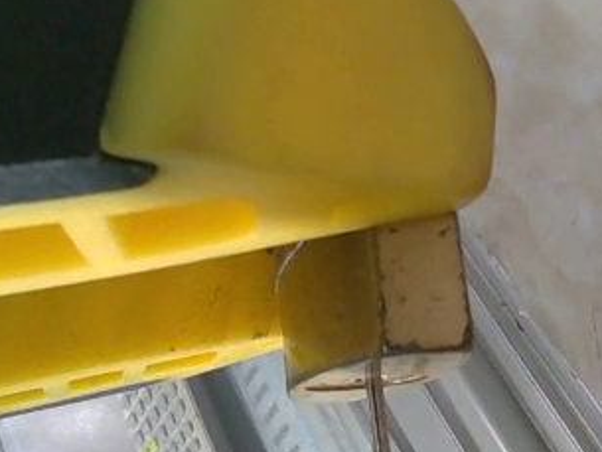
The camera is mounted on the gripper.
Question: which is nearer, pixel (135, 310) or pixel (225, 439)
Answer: pixel (135, 310)

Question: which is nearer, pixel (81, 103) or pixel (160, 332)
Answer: pixel (81, 103)

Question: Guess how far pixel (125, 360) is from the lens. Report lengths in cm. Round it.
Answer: 11 cm

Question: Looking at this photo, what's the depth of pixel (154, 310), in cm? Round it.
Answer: 11 cm

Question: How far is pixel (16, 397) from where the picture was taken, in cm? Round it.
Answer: 11 cm

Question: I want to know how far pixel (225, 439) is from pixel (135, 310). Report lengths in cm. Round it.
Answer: 29 cm

